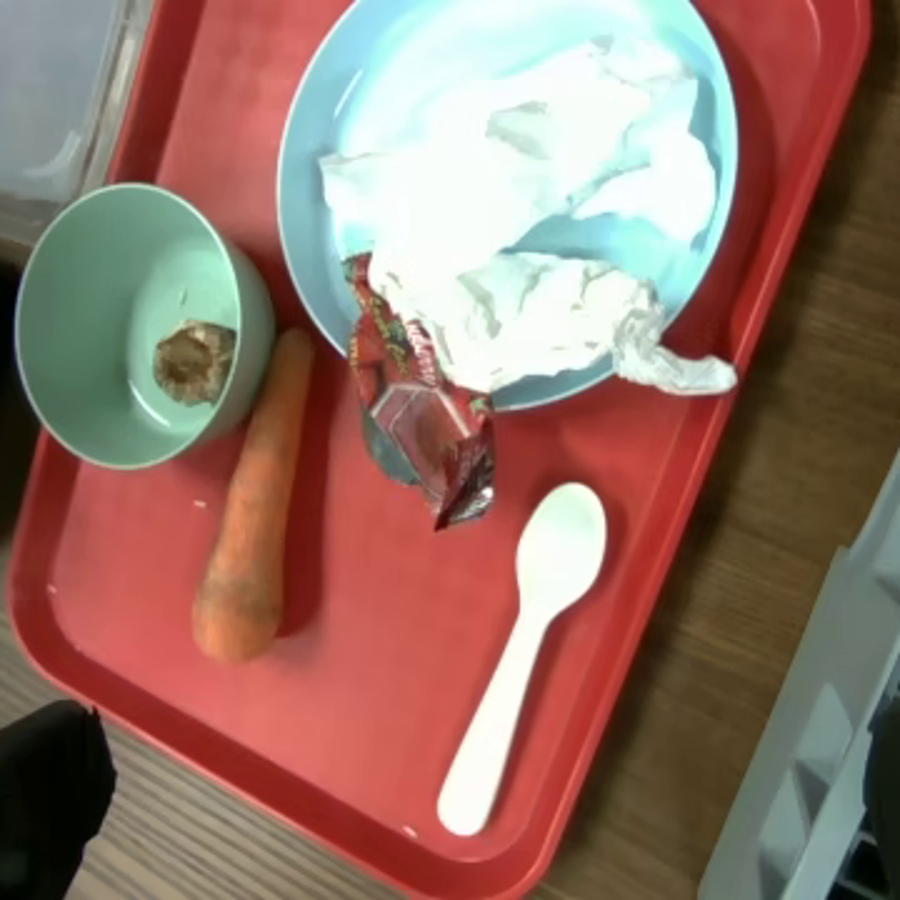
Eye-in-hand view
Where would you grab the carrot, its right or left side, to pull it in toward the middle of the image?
right
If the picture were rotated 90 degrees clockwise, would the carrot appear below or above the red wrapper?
above
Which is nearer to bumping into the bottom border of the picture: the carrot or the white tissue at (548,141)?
the carrot
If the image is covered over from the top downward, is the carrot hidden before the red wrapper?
no
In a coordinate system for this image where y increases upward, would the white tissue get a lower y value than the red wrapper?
no
